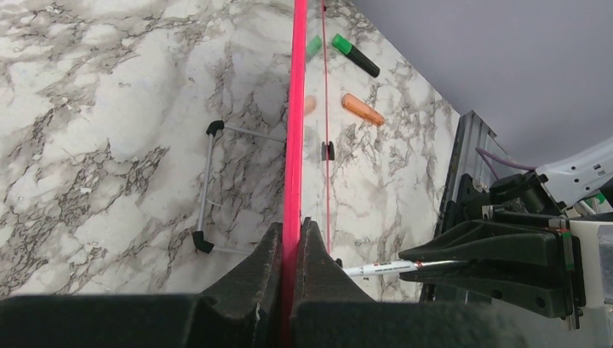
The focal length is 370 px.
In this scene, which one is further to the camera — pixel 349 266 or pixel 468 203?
pixel 468 203

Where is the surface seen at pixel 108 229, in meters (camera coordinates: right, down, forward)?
(-0.175, 0.050, 0.325)

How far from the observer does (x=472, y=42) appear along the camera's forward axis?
2.466 feet

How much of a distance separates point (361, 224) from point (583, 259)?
0.281 metres

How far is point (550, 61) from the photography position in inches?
28.24

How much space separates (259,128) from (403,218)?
258 mm

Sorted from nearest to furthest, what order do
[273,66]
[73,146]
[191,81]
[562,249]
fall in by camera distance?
[562,249] < [73,146] < [191,81] < [273,66]

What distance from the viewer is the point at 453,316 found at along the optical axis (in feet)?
0.107

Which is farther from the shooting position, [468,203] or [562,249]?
[468,203]

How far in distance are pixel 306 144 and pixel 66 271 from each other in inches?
12.16

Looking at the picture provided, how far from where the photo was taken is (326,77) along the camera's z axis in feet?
1.968

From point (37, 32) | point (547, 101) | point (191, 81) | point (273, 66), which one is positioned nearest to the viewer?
point (37, 32)

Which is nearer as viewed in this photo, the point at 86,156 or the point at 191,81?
the point at 86,156

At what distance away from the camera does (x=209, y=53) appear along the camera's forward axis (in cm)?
48.2

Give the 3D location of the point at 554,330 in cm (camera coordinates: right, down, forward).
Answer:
(45.6, 28.7, 65.7)

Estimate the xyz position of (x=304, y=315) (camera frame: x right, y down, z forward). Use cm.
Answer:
(0.0, 1.3, 3.4)

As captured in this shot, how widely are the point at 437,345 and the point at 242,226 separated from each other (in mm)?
379

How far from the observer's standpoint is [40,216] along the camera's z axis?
0.301 meters

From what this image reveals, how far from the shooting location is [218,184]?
40.6cm

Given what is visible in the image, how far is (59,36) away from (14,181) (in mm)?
165

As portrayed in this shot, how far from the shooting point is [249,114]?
0.475 metres

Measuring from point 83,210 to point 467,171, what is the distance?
2.146ft

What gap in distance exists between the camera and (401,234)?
1.774 ft
